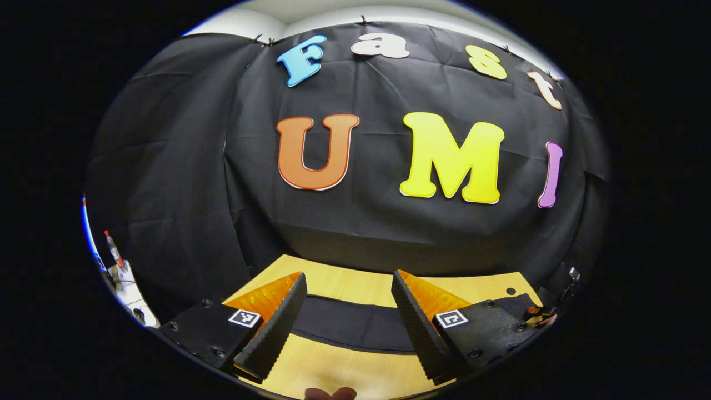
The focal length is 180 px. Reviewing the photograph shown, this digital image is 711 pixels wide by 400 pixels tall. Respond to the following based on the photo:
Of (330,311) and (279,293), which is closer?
(279,293)

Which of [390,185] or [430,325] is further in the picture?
[390,185]

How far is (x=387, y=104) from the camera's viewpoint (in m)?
0.492

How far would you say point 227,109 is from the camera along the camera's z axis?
54.2 centimetres

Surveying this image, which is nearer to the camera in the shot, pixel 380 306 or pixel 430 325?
pixel 430 325

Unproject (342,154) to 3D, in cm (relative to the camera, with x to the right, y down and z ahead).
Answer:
(-4.1, -18.5, 56.6)

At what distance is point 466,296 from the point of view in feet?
1.486

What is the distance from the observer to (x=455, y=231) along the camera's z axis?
52.6 centimetres

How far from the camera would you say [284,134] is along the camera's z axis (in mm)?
593

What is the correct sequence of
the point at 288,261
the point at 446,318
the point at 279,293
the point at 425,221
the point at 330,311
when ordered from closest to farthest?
the point at 446,318 < the point at 279,293 < the point at 330,311 < the point at 425,221 < the point at 288,261

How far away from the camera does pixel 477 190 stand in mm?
476

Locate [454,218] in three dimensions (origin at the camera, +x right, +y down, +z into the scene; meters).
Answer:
(0.326, 0.056, 0.517)

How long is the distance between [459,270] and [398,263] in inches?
10.25

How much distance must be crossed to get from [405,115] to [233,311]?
607mm

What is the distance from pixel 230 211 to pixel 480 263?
1.089m

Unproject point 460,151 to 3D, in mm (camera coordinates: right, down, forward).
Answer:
(329, -184, 460)

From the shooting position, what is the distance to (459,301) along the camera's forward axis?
81 millimetres

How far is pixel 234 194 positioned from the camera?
2.141 feet

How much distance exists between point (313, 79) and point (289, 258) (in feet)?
2.800

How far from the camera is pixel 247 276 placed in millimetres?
723

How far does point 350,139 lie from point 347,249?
0.441 metres

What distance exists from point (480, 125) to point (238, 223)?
1047 millimetres

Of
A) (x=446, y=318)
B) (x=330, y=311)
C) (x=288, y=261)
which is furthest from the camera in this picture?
(x=288, y=261)
